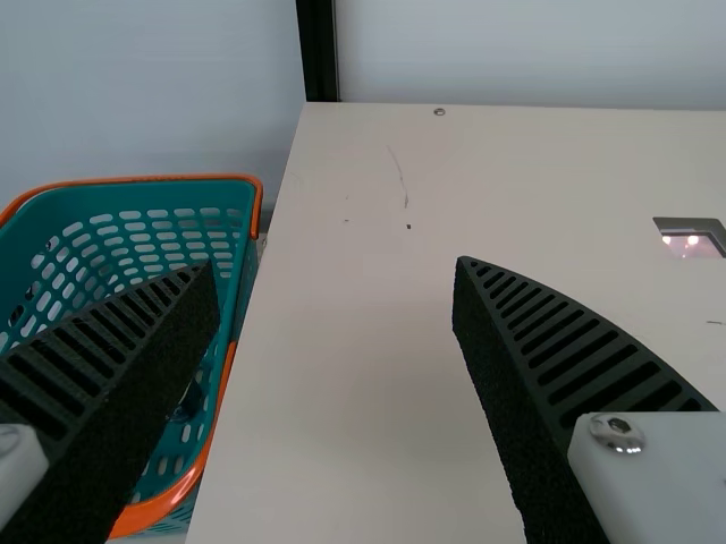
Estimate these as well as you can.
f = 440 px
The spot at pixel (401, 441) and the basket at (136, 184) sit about 44.5 cm from each other.
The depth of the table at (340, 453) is 27.8 cm.
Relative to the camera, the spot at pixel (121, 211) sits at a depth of 55.4 cm.
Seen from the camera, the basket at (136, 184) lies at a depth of 53.5 cm.
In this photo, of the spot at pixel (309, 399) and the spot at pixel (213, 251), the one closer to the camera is the spot at pixel (309, 399).
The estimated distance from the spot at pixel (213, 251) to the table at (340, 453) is 40.3 cm.
